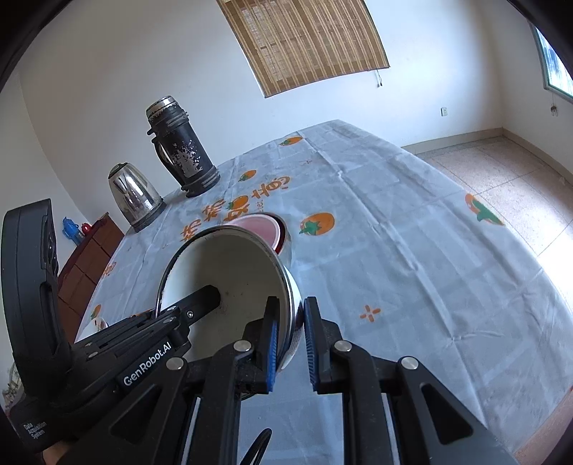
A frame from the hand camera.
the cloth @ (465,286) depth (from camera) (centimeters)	17.4
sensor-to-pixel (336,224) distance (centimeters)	31.5
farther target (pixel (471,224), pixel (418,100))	pixel (418,100)
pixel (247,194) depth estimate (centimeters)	49.7
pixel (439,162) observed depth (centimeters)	166.1
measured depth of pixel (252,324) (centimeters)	9.5
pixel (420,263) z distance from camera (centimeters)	21.7
